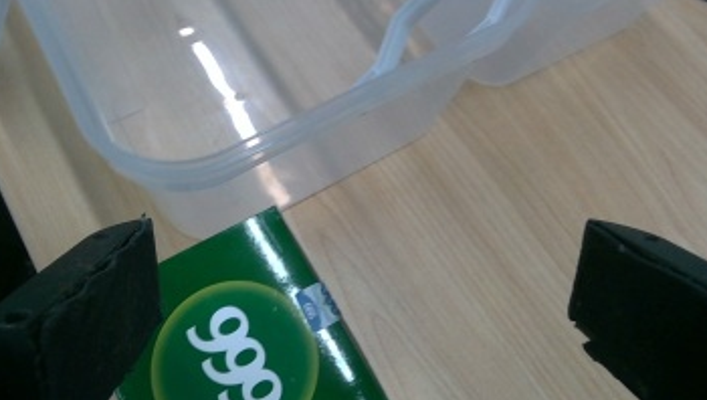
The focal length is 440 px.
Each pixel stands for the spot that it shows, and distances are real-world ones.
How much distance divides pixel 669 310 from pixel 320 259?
0.183 m

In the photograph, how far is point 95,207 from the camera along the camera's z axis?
226mm

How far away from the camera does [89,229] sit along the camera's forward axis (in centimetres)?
22.2

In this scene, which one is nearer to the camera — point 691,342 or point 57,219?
point 691,342

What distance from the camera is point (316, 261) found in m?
0.239

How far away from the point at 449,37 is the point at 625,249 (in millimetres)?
268

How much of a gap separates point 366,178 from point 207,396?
0.156m

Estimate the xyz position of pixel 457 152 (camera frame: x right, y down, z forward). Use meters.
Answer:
(0.064, -0.029, 0.278)

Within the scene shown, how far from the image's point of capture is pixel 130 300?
0.249ft

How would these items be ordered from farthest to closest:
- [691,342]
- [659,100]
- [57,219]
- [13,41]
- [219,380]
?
[659,100] > [13,41] > [57,219] > [219,380] > [691,342]

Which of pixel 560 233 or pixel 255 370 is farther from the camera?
pixel 560 233

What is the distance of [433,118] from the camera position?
265 millimetres

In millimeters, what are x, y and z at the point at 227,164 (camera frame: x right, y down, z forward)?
(-42, -12, 142)

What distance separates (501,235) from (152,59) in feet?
0.782

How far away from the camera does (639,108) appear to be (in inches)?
12.40

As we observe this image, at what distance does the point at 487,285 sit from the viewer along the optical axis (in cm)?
25.2

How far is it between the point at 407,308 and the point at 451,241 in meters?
0.048

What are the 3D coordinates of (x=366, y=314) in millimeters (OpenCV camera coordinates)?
(7, 61, 235)

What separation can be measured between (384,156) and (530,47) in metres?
0.108

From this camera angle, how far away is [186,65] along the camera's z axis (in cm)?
26.9

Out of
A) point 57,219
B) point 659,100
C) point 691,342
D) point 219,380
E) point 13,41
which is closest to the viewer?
point 691,342

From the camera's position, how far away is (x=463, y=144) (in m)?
0.281
